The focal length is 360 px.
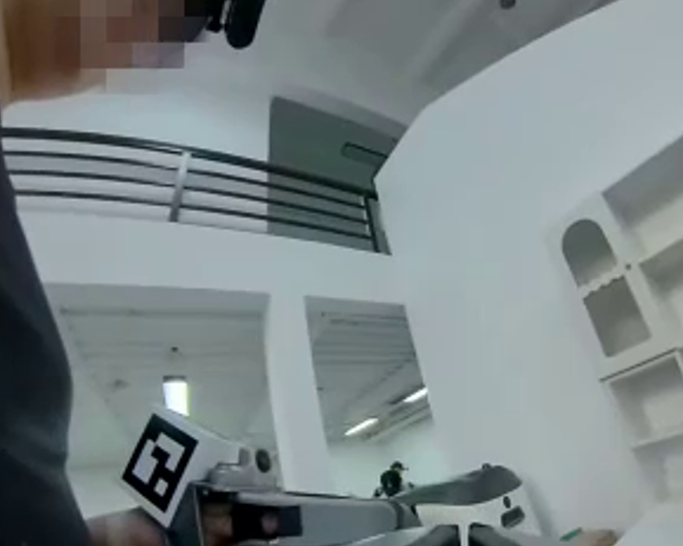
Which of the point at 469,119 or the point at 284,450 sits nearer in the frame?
the point at 284,450

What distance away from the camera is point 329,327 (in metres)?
3.170

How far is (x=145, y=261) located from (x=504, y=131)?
2.220m

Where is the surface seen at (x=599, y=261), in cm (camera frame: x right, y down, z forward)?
(89.9, -7.9, 106.0)

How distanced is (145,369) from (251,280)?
5.959 feet

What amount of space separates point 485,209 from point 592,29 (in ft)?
3.959

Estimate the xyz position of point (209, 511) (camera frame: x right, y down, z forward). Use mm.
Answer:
(-93, 142, 200)

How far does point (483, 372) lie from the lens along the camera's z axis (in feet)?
6.034

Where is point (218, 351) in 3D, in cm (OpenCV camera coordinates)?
(-111.7, 65.9, 325.9)

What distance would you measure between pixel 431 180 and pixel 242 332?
193.1 centimetres

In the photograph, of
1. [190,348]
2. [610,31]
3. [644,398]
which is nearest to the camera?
[644,398]

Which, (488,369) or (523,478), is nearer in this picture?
(523,478)

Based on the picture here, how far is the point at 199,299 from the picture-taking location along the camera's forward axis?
7.434 ft

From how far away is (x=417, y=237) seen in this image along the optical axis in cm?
267.8

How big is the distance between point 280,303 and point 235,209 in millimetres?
1107

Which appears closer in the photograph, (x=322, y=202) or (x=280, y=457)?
(x=280, y=457)

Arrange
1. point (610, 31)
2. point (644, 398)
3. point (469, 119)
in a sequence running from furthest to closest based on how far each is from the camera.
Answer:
point (469, 119) → point (610, 31) → point (644, 398)

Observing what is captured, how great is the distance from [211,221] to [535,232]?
229.7cm

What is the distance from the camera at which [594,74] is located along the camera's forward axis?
145.7cm

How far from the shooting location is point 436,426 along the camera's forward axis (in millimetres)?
2144

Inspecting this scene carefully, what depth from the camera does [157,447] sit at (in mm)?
215

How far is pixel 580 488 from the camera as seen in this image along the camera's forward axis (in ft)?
3.714

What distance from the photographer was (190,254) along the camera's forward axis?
226.3 centimetres
